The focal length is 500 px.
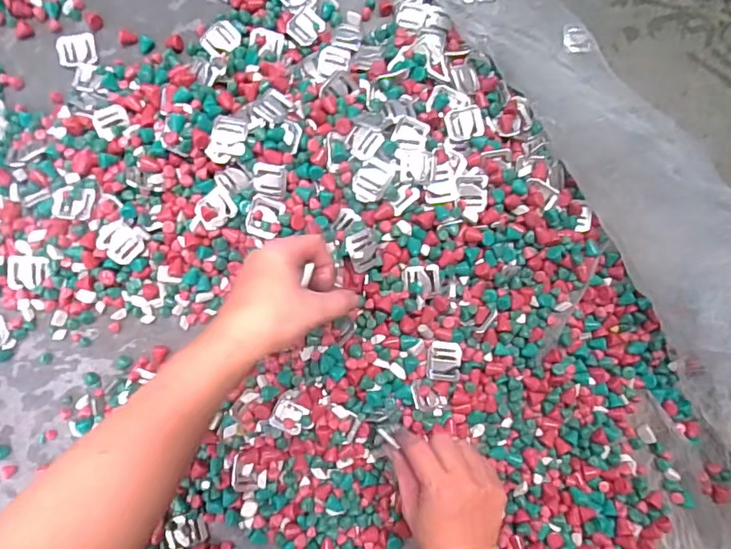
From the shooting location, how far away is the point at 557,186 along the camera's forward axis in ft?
1.668

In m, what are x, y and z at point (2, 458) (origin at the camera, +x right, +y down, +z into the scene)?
(-0.323, 0.163, 0.439)

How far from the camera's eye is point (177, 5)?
0.521m

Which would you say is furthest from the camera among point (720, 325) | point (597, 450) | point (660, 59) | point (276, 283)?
point (660, 59)

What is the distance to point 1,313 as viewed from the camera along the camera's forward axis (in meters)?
0.459

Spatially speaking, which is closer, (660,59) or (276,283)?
(276,283)

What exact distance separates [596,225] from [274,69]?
0.348m

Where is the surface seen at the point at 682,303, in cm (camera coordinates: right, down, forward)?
(28.4, 2.6, 44.9)

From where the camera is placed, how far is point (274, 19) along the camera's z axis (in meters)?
0.509

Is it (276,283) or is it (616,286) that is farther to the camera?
(616,286)

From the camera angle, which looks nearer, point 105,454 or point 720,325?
point 105,454

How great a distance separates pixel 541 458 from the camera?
488 mm

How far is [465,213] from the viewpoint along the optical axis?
469 millimetres

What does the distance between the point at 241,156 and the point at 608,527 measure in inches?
19.19

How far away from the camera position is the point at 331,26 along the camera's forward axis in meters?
0.520

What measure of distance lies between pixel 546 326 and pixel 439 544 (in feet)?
0.740

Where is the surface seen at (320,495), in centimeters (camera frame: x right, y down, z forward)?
(-4.1, 20.2, 45.1)

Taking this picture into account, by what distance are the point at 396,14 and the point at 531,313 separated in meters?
0.337

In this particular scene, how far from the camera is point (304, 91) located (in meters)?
0.474

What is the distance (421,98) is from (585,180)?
0.178m

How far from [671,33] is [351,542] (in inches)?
24.47

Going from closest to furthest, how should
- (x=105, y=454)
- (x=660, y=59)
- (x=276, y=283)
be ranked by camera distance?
(x=105, y=454) → (x=276, y=283) → (x=660, y=59)

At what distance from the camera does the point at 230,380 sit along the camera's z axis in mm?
314
